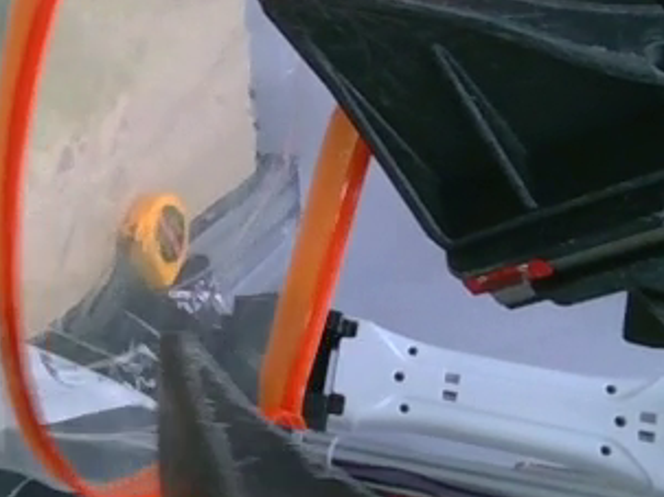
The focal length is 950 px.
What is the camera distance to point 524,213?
0.233 meters

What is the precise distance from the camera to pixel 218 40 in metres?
0.754

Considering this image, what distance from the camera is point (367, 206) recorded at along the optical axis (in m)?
0.897

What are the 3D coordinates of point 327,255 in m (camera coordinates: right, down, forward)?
(-0.002, 0.001, 0.227)

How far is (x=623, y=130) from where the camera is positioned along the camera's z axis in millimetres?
223

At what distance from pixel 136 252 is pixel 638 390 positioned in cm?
31.9

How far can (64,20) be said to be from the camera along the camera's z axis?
1.819ft

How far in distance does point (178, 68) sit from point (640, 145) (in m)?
0.516

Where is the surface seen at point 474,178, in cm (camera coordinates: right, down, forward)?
(3.2, -1.7, 23.5)

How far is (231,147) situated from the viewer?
794 mm

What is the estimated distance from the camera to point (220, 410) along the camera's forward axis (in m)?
0.106

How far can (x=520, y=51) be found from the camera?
0.680ft

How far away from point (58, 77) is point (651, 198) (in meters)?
0.413

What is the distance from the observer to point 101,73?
0.599 m

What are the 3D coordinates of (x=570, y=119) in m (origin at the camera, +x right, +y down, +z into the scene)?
(0.050, -0.029, 0.222)
